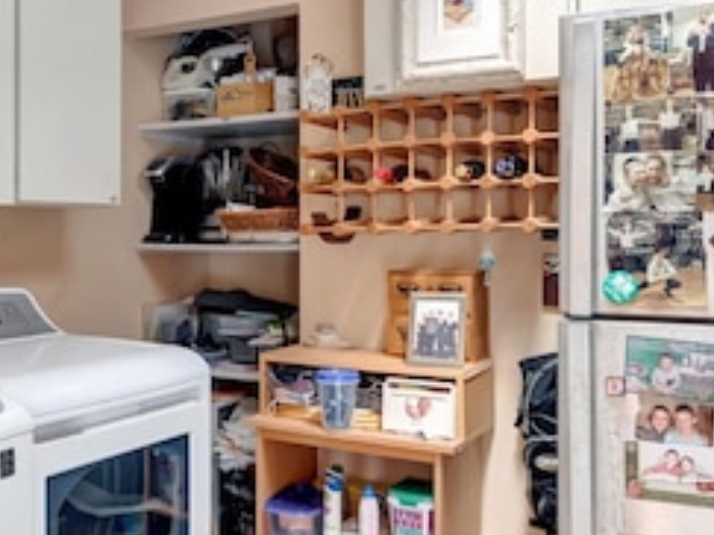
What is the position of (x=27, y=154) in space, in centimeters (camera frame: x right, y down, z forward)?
(-97, -33, 232)

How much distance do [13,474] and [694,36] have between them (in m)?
1.52

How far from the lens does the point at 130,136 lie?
3.25 m

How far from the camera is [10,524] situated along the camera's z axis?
165 cm

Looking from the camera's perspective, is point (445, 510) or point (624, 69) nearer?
point (624, 69)

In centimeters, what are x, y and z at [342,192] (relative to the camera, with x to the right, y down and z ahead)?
(-6, -24, 268)

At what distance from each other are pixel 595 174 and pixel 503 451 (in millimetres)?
1297

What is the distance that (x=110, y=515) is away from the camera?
200cm

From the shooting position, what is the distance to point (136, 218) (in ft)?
10.7

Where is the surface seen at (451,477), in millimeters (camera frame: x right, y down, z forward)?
(249, 607, 2559)

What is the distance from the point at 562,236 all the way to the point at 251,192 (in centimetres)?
175

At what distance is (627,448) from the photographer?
62.7 inches

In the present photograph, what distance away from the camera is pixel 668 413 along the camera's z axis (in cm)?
157

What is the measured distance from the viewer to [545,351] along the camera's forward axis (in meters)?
2.58

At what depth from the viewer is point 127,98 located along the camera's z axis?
3.23 m

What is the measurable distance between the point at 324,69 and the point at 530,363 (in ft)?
3.68

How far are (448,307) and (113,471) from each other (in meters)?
1.08

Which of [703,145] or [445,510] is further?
[445,510]

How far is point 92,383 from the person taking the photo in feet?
6.25

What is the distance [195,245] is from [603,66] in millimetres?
1883
